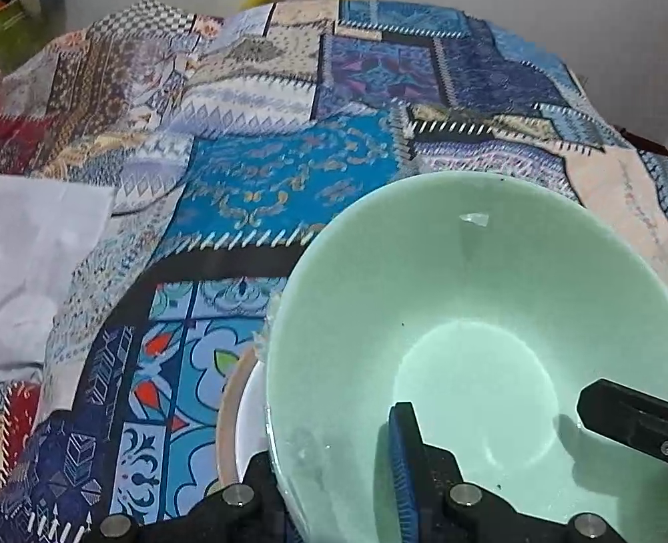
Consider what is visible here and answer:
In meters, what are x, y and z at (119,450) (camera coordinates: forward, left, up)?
(0.185, 0.118, -0.093)

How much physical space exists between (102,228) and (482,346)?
43.5cm

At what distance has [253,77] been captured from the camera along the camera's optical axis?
51.6 cm

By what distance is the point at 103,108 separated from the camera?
2.207 feet

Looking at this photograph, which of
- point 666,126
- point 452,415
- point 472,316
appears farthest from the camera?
point 666,126

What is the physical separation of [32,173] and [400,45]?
679 mm

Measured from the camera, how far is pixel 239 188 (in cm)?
31.6

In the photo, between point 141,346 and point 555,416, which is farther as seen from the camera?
point 141,346

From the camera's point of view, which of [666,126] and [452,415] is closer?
[452,415]

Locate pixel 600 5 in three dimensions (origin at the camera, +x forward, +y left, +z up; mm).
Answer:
(1209, -1107, 1196)

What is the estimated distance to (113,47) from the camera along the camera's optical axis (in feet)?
2.186

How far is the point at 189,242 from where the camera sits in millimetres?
283

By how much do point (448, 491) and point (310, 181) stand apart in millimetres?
276

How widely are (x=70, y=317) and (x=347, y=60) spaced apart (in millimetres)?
565

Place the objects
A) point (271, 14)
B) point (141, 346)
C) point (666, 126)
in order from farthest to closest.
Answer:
point (666, 126) > point (271, 14) > point (141, 346)

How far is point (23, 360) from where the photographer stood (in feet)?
1.194

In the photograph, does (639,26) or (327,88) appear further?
(639,26)

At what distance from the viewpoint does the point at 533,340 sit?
146 millimetres

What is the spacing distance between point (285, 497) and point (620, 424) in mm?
108

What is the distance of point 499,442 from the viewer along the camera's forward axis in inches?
4.87

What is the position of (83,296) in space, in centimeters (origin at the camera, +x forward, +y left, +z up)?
(31.5, 22.3, -1.7)

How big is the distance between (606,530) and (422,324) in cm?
9.7

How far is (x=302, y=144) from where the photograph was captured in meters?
0.354
